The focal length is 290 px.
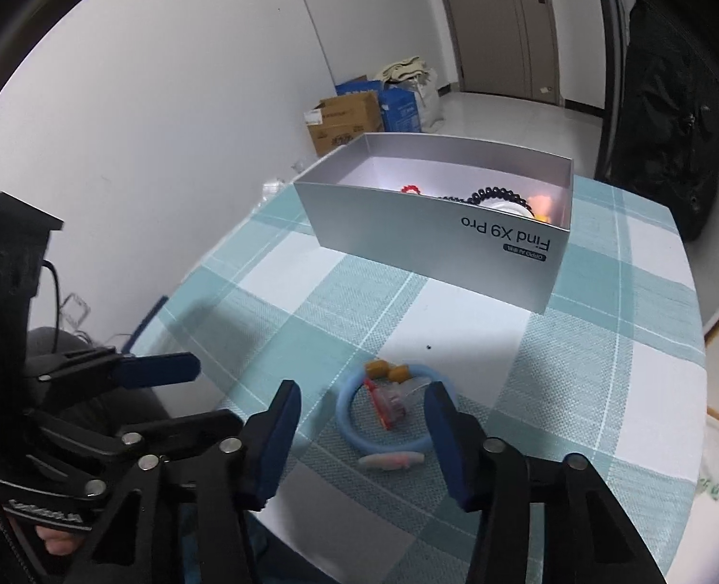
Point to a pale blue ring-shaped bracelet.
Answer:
[389,411]

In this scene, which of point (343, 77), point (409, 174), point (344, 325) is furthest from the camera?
point (343, 77)

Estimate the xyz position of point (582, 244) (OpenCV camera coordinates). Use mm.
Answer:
(171, -40, 178)

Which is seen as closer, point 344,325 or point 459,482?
point 459,482

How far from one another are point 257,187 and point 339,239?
3.206ft

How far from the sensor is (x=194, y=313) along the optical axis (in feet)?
0.764

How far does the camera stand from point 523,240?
127mm

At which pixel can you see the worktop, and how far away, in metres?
(571, 361), 0.127 metres

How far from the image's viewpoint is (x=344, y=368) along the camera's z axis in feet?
0.537

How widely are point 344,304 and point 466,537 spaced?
156 mm

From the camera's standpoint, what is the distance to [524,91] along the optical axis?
1632 millimetres

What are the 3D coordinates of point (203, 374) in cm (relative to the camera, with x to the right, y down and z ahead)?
(-11.3, 5.8, 18.5)

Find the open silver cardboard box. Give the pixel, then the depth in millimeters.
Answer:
[433,237], 165 millimeters

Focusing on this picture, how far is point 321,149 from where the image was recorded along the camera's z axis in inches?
43.50

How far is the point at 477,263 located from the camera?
0.518ft

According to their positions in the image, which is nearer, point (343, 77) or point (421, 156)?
point (421, 156)

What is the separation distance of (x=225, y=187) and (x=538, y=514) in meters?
1.131

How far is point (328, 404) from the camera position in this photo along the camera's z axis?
0.151 meters

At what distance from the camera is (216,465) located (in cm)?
6.2

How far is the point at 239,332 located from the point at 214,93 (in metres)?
0.984

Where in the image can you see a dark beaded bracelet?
(497, 195)
